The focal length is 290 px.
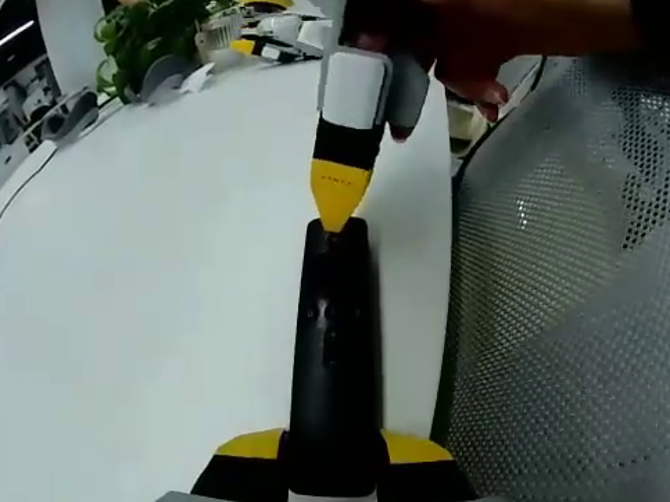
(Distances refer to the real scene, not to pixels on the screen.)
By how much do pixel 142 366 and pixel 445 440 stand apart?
0.17 m

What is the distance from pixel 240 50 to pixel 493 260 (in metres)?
0.55

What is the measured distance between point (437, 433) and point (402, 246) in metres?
0.11

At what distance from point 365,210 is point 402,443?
0.491ft

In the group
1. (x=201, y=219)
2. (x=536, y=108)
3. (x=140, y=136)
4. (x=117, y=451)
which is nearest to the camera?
(x=117, y=451)

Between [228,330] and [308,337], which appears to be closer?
[308,337]

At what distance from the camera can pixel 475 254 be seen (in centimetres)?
16.5

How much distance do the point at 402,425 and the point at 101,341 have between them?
0.19 m

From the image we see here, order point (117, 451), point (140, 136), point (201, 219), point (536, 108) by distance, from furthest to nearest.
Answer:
point (140, 136)
point (201, 219)
point (536, 108)
point (117, 451)

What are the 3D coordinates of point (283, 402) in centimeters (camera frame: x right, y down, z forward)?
(-2.4, 7.1, 12.3)

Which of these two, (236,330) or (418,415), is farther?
(236,330)

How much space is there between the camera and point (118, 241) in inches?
7.70

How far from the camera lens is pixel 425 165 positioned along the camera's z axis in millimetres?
233

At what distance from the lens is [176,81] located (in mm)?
423

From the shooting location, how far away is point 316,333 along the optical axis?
116mm

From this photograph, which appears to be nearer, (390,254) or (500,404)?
(500,404)

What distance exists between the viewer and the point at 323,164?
5.02 inches

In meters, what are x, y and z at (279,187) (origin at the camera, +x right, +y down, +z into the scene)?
(-0.042, -0.049, 0.219)

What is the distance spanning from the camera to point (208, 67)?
0.41m

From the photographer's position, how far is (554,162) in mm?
118

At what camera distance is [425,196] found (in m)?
0.21

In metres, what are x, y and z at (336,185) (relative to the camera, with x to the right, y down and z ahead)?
(0.001, -0.031, 0.134)

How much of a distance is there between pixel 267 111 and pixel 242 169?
0.407 feet
